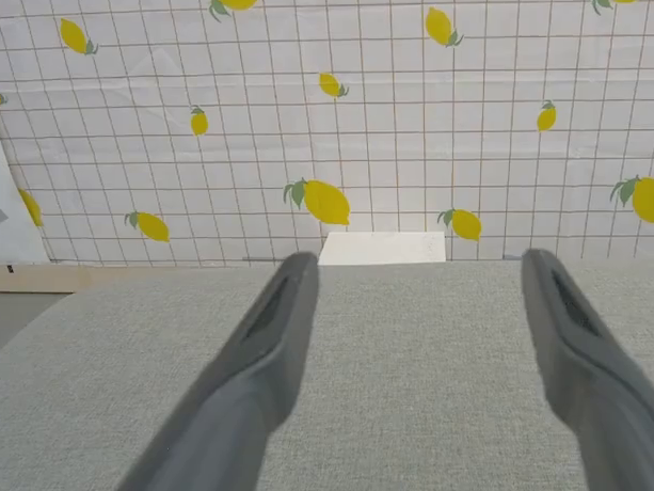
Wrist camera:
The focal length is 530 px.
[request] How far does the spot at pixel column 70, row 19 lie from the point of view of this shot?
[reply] Seen from the camera, the spot at pixel column 70, row 19 lies at a depth of 878 millimeters.
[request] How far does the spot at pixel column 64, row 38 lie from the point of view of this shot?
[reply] Seen from the camera, the spot at pixel column 64, row 38 lies at a depth of 896 millimeters.
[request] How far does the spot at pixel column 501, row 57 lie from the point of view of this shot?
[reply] Seen from the camera, the spot at pixel column 501, row 57 lies at a depth of 792 millimeters.
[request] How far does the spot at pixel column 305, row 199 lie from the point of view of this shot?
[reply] Seen from the camera, the spot at pixel column 305, row 199 lies at a depth of 969 millimeters.
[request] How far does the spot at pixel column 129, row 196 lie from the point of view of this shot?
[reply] Seen from the camera, the spot at pixel column 129, row 196 lies at a depth of 1031 millimeters.
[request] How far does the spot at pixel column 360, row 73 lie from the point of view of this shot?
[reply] Seen from the camera, the spot at pixel column 360, row 73 lies at a depth of 843 millimeters.
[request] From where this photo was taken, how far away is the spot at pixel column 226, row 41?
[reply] Seen from the camera, the spot at pixel column 226, row 41 lies at a depth of 855 millimeters.
